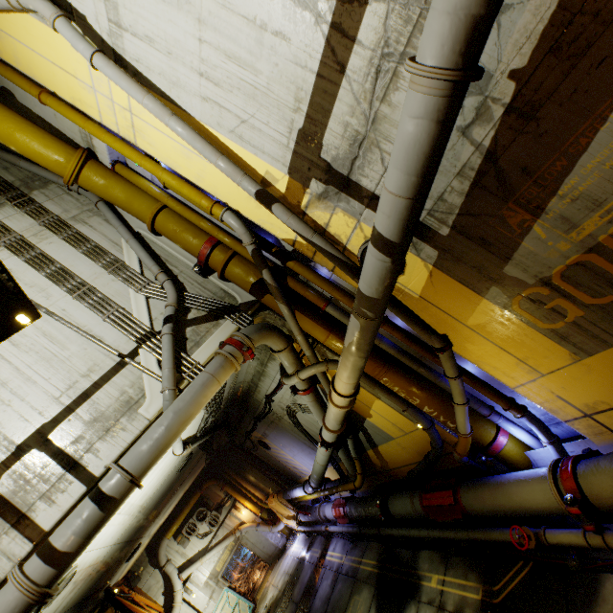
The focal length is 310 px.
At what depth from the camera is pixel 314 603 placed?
38.6 feet

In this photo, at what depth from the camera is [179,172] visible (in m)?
6.43

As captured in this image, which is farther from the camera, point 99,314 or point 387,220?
point 99,314

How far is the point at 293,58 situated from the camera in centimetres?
402

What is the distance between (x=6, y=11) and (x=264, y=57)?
6018 millimetres

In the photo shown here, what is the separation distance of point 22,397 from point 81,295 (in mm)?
2200

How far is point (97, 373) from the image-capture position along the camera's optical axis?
600 cm

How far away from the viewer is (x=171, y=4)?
434 centimetres

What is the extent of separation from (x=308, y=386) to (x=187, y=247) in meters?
4.80

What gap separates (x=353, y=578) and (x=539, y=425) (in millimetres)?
8709

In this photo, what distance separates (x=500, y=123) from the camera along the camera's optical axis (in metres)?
3.42

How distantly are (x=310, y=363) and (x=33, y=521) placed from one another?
5671 millimetres

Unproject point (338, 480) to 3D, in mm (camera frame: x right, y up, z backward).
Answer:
(1316, -7130, -12570)

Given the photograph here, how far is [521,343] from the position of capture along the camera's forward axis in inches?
198

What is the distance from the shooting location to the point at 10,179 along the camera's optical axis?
794cm

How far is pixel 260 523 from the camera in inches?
783

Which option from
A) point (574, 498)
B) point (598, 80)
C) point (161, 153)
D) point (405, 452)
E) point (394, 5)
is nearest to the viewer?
point (598, 80)

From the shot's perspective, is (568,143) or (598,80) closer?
(598,80)

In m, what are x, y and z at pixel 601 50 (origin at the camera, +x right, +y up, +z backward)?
(2.65, 2.31, -2.76)

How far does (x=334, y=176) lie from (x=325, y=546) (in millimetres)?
15948

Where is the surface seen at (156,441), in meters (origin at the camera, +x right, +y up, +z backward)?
(-2.52, -2.26, -5.14)

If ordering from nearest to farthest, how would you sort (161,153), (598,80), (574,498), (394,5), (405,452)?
1. (598,80)
2. (394,5)
3. (574,498)
4. (161,153)
5. (405,452)

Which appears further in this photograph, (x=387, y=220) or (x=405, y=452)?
(x=405, y=452)
